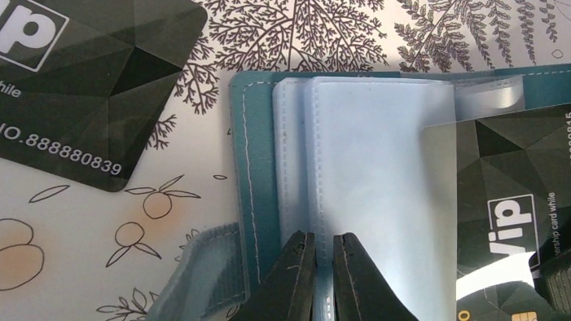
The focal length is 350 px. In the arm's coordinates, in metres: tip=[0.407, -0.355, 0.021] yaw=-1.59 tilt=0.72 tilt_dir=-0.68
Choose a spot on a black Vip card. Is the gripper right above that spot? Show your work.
Black Vip card: pixel (85, 32)
Going straight down, the gripper lands at: (322, 250)
Gap right in the picture: about -0.059 m
Gap up in the picture: about 0.057 m
Picture right, in the arm's axes = (cos(yaw), sin(yaw)) = (cos(-1.59), sin(-1.59)) = (-0.019, -1.000)
Picture up, in the arm's axes = (-sin(yaw), cos(yaw)) = (1.000, -0.019)
Move = gap right * picture right + gap up * picture up = -0.059 * (-0.019, -1.000) + 0.057 * (1.000, -0.019) = (0.058, 0.058) m
Target = tip + move = (0.407, -0.355) + (0.058, 0.058) = (0.465, -0.297) m
Distance to move = sqrt(0.058^2 + 0.058^2) = 0.082 m
Lined up (within 0.02 m)? 0.082 >= 0.02, so no
